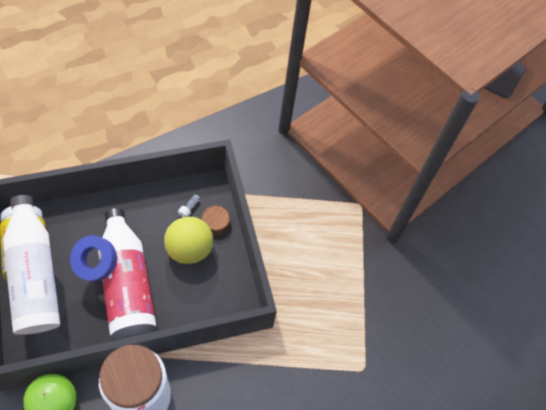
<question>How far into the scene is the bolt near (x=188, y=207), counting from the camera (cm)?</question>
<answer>103.6 centimeters</answer>
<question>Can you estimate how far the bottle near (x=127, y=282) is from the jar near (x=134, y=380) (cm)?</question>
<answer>16.6 centimeters</answer>
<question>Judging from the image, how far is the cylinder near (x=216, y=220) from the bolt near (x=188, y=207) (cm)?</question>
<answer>5.3 centimeters</answer>
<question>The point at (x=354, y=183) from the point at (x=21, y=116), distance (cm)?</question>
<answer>117.9 centimeters</answer>
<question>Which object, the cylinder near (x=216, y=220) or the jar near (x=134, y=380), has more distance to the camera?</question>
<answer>the cylinder</answer>
